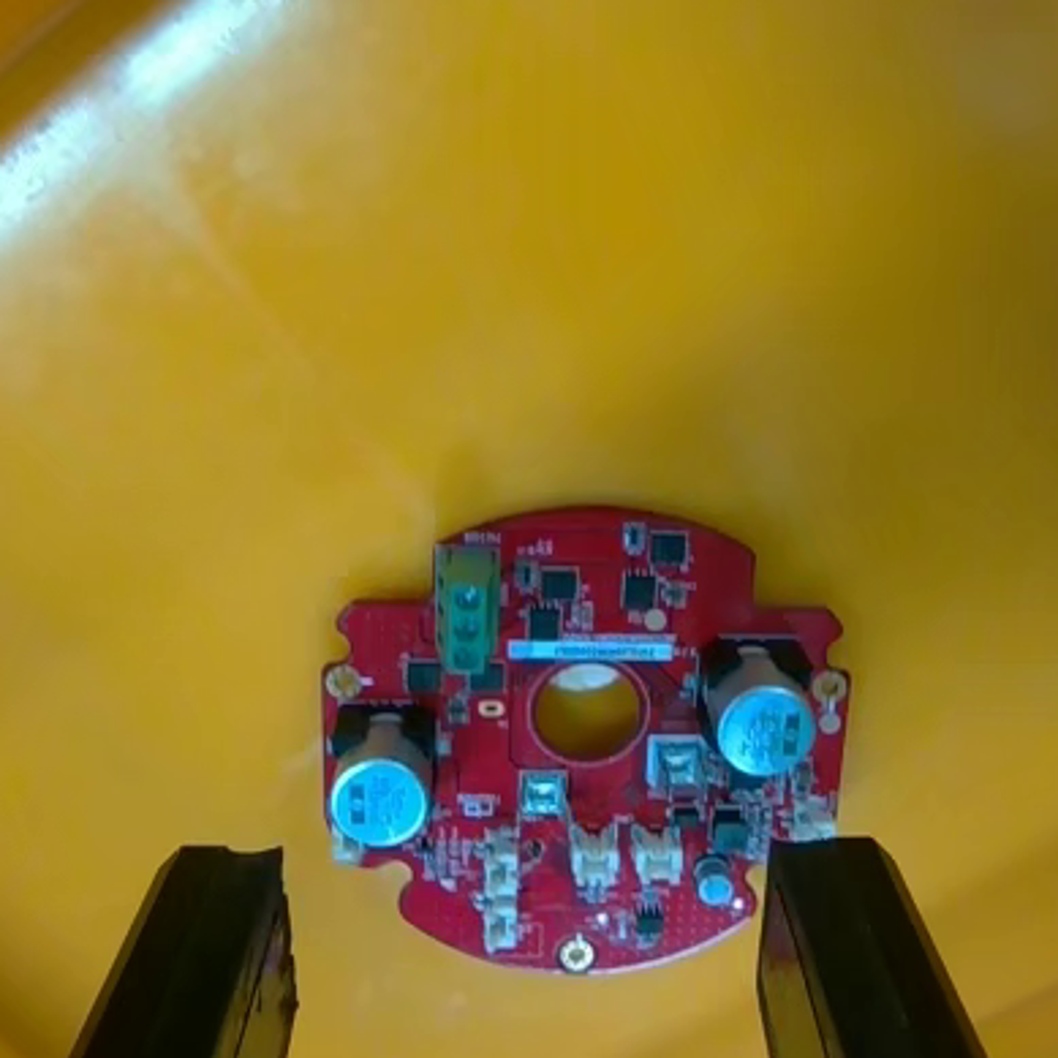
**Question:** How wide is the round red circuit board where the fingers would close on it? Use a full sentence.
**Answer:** The estimated width of the round red circuit board is 9.1 cm.

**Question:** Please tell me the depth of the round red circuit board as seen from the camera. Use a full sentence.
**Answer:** The estimated depth of the round red circuit board from the camera is 18.9 cm.

